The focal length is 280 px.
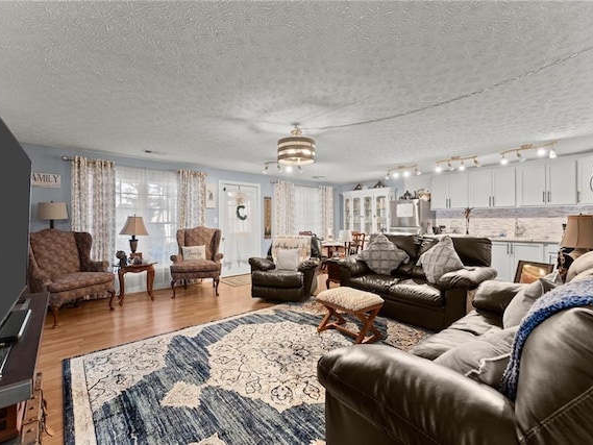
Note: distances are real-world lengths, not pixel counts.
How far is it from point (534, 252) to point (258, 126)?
4.86m

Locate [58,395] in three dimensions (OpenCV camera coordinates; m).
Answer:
(-1.64, 1.19, 1.93)

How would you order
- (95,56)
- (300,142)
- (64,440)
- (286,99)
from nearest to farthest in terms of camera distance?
(64,440) → (95,56) → (286,99) → (300,142)

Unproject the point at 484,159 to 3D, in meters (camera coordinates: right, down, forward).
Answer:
(3.34, -1.12, 5.07)

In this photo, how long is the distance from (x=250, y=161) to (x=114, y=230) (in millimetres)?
2549

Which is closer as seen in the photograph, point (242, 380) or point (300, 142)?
point (242, 380)

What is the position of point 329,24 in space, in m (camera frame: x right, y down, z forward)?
(0.18, -1.10, 1.57)

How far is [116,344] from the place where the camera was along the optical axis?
8.89ft

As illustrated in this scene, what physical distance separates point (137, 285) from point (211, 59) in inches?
166

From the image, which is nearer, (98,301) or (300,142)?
(300,142)

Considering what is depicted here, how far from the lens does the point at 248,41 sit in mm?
1710

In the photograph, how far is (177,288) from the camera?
504 centimetres

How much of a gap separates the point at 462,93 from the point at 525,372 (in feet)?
8.03

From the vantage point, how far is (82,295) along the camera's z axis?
350cm

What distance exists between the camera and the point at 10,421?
104 centimetres

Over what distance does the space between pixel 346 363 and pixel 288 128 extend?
2.77 m

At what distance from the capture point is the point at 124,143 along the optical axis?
155 inches

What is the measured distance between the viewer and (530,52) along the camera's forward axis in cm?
184

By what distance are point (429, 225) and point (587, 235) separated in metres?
4.30

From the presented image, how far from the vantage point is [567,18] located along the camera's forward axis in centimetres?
153

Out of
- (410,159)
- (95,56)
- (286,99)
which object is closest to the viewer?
(95,56)

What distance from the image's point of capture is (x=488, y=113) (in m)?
2.89
